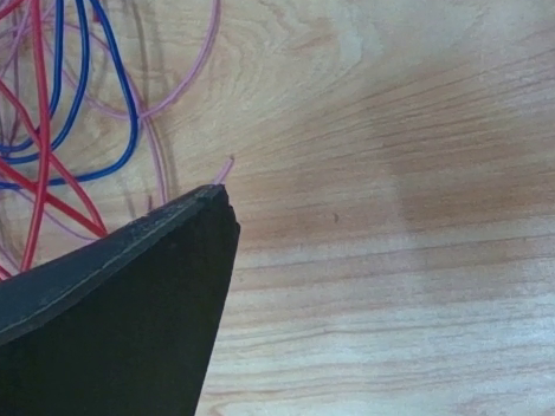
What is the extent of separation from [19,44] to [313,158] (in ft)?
0.350

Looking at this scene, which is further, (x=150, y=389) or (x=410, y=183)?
(x=410, y=183)

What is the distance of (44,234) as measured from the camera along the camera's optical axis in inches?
10.02

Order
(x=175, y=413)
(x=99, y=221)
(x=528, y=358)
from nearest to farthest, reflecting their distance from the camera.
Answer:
1. (x=175, y=413)
2. (x=528, y=358)
3. (x=99, y=221)

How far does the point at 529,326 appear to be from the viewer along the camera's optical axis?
0.167 meters

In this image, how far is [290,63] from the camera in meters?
0.191

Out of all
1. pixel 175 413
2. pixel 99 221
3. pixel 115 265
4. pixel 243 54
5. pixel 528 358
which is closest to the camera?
pixel 115 265

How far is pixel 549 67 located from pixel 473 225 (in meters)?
0.040

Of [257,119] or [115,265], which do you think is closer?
[115,265]

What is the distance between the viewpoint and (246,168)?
8.07 inches

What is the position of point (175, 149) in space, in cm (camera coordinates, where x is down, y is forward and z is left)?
(-1.6, 21.8, 2.6)

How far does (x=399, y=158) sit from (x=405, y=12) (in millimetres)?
34

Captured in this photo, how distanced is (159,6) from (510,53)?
100 mm

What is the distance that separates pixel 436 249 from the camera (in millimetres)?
177

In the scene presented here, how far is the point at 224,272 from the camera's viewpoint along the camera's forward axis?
0.155 metres

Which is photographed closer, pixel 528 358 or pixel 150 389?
pixel 150 389

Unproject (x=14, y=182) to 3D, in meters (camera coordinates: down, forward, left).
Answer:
(-0.009, 0.256, 0.078)

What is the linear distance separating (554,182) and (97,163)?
5.32 inches

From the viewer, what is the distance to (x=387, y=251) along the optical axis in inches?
7.28

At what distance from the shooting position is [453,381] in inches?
7.14

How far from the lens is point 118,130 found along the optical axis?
0.229 meters

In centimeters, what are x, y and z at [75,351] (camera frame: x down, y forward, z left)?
(1.7, 10.0, 2.3)

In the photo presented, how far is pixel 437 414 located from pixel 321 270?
0.045 m
